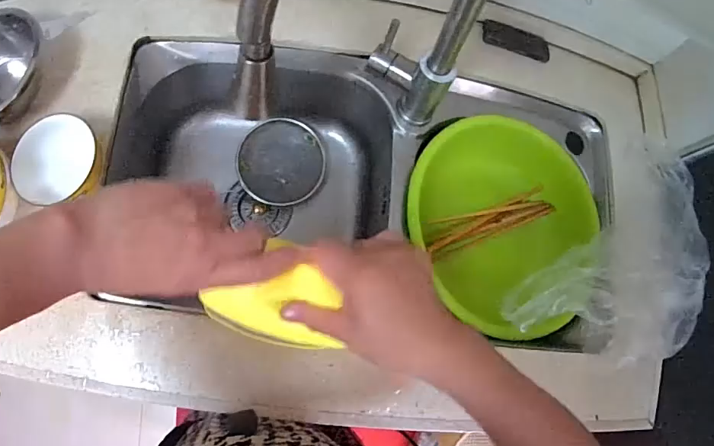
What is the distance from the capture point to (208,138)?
729 millimetres

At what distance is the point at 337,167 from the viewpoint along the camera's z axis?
767 mm

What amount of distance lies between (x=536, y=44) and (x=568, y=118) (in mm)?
127

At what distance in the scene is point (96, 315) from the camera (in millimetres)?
485

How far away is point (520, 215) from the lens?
71.3cm

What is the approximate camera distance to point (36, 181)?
0.46 meters

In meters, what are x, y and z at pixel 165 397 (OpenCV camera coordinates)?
(-0.219, 0.202, 0.484)

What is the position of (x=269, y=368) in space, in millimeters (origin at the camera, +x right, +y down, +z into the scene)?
(-100, 169, 516)

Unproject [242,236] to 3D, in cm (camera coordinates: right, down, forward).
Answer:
(-7.0, 0.8, 28.2)

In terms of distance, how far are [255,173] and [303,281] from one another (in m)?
0.47

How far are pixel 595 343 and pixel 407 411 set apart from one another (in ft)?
0.94

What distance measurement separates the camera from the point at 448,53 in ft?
1.59

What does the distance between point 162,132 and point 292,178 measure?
8.70 inches

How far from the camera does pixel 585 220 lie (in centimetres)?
68.8

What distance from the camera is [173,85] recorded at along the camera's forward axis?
2.009 ft

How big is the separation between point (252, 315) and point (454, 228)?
41.8cm

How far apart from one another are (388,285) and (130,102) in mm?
470

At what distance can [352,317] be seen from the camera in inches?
11.79
